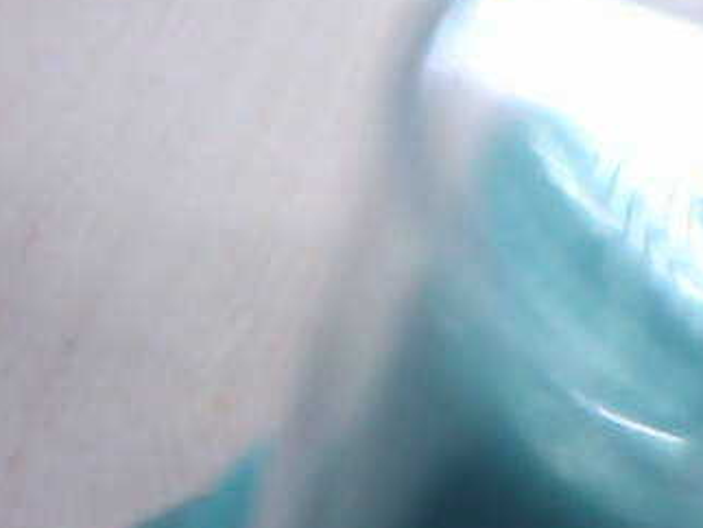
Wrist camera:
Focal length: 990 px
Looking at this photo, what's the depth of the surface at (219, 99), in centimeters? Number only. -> 20.1
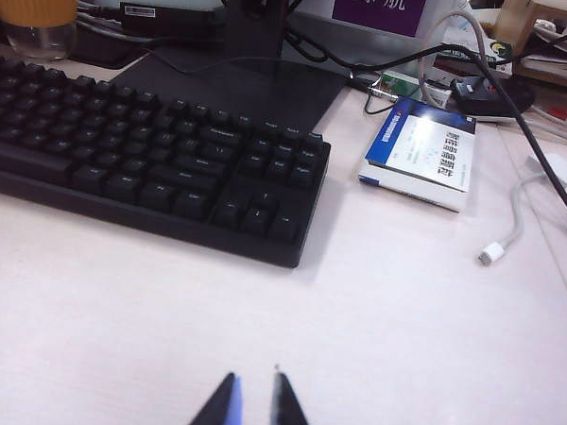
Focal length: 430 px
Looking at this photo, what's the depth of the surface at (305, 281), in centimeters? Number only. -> 28.9
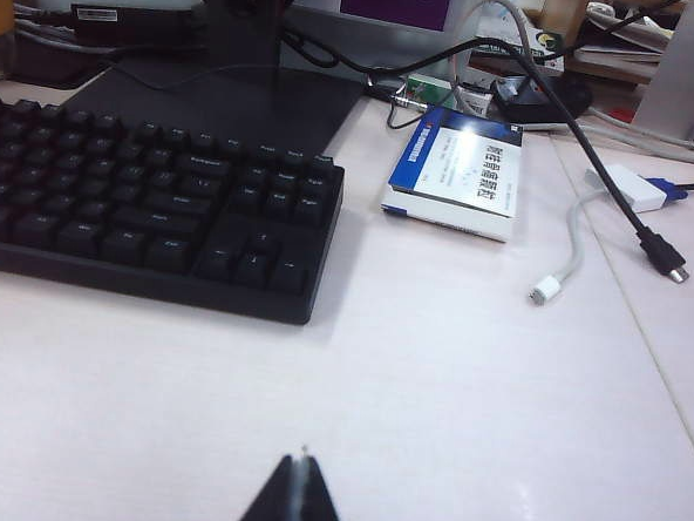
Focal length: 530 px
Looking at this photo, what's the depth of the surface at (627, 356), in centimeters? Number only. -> 31.2
